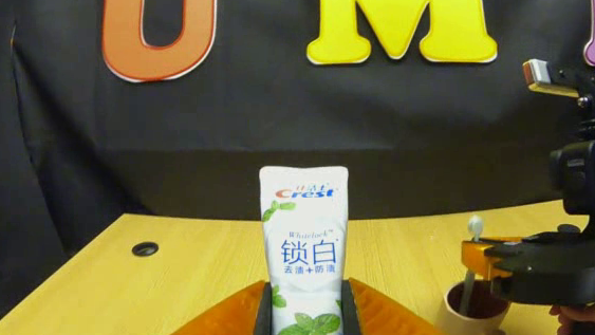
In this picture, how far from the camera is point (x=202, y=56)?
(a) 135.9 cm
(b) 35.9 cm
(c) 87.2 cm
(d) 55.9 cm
(d) 55.9 cm
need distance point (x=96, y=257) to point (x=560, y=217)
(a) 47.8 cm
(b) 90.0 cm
(b) 90.0 cm
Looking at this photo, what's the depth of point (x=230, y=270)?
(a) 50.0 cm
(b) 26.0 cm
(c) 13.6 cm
(a) 50.0 cm
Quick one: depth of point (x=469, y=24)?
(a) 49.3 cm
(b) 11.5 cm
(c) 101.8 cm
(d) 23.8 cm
(a) 49.3 cm
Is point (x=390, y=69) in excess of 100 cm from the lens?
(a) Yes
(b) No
(b) No
